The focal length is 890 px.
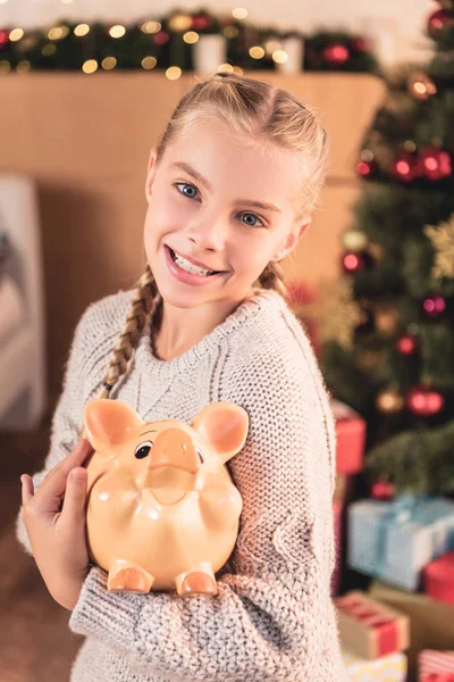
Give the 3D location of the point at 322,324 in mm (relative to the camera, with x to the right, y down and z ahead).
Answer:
(273, -47, 2537)

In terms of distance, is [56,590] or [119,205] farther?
[119,205]

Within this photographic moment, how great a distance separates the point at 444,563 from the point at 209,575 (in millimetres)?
1369

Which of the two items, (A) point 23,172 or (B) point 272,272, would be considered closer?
(B) point 272,272

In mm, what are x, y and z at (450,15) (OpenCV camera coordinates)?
(523, -762, 2088)

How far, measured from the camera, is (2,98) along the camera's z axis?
3.53m

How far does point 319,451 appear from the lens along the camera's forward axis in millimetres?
965

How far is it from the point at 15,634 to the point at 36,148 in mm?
2056

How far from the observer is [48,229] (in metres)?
3.66

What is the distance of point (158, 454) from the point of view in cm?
79

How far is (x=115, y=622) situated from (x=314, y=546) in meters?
0.21

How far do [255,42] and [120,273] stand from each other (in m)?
1.05

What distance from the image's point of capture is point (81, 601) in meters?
0.85

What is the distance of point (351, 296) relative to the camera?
7.68 feet

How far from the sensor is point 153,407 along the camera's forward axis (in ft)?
3.38

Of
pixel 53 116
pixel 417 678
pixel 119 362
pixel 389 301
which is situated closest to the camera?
pixel 119 362

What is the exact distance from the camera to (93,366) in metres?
1.15

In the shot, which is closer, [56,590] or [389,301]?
[56,590]

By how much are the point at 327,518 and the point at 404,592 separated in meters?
1.16

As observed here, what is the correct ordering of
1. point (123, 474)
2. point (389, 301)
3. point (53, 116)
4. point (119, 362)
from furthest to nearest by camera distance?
point (53, 116) > point (389, 301) > point (119, 362) > point (123, 474)

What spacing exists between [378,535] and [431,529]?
13cm

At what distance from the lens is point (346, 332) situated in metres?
2.42

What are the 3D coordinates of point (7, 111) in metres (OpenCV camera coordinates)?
(-0.87, -0.91, 3.54)
